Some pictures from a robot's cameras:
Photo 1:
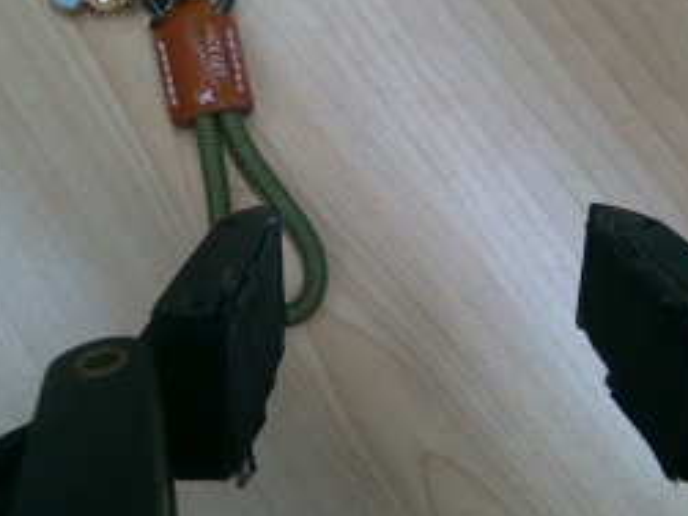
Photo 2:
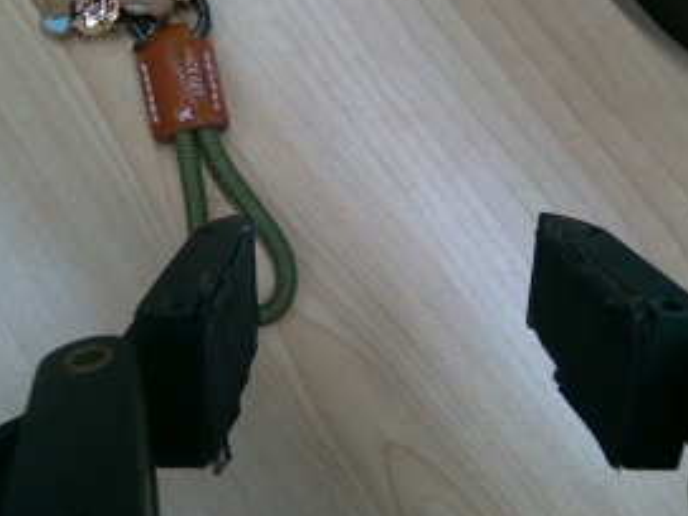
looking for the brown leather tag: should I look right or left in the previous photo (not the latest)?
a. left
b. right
a

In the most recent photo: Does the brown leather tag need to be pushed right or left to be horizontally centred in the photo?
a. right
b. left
a

